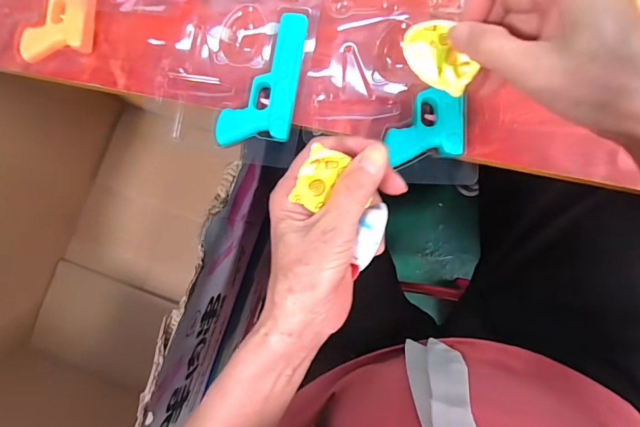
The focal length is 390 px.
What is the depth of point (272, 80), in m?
0.32
